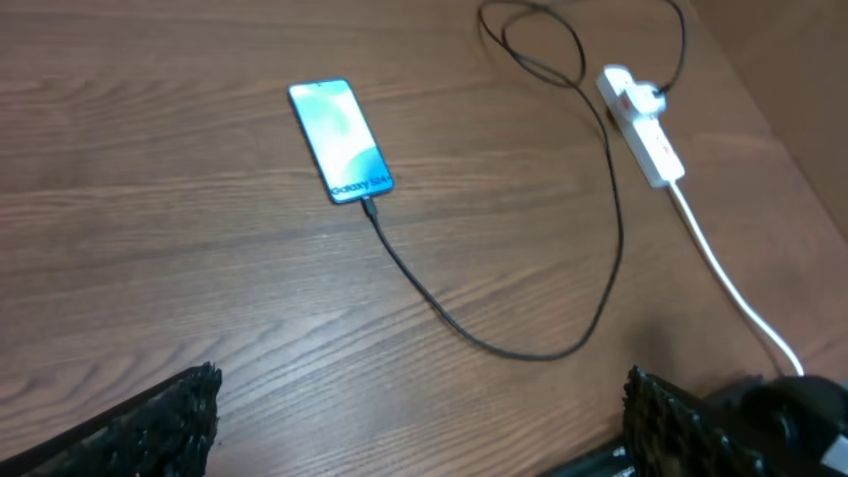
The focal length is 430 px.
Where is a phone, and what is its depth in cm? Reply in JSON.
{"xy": [346, 151], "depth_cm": 48.9}
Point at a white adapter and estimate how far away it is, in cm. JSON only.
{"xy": [634, 104], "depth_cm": 64.2}
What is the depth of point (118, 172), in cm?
40.7
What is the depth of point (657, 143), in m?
0.659
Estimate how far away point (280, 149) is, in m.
0.472
